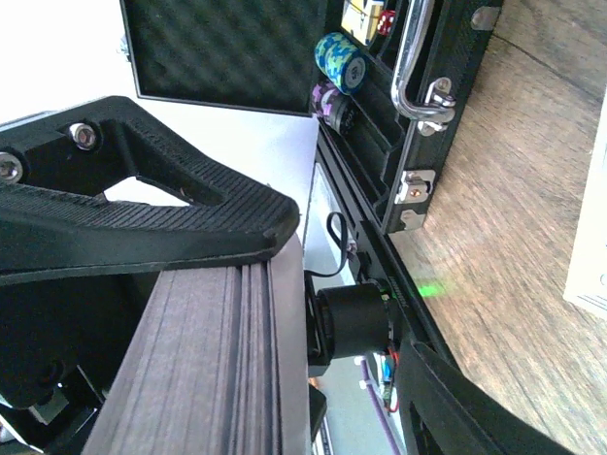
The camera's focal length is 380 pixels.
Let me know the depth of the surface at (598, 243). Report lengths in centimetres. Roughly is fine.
14 cm.

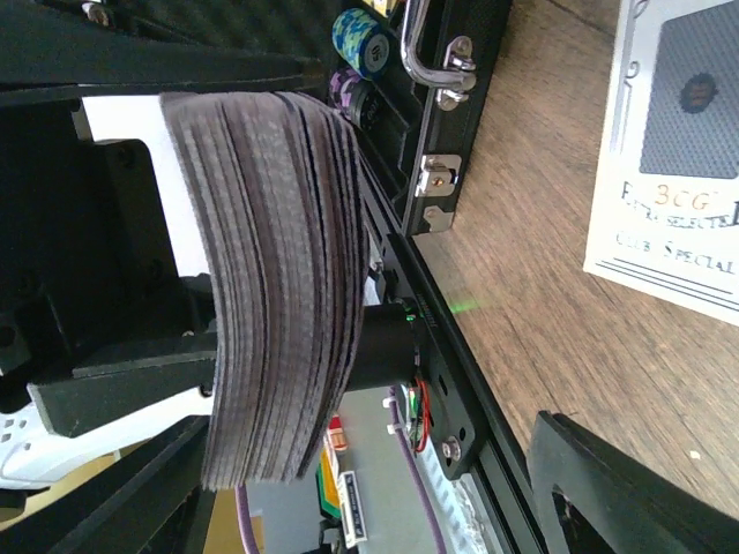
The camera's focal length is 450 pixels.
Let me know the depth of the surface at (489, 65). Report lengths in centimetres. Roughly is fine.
23 cm.

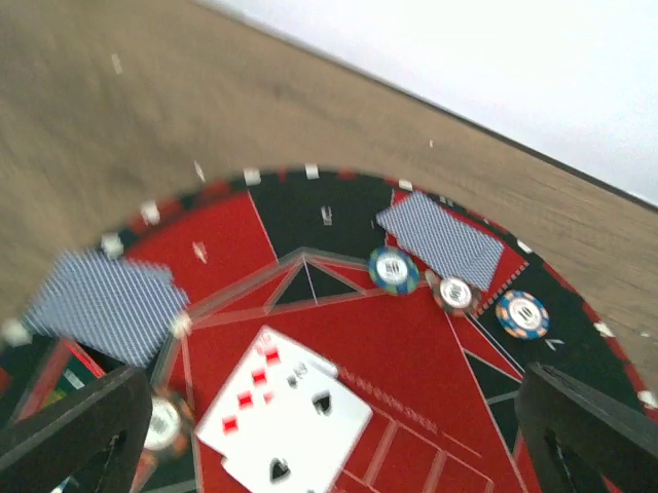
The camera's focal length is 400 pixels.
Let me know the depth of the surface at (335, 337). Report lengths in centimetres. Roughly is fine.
30 cm.

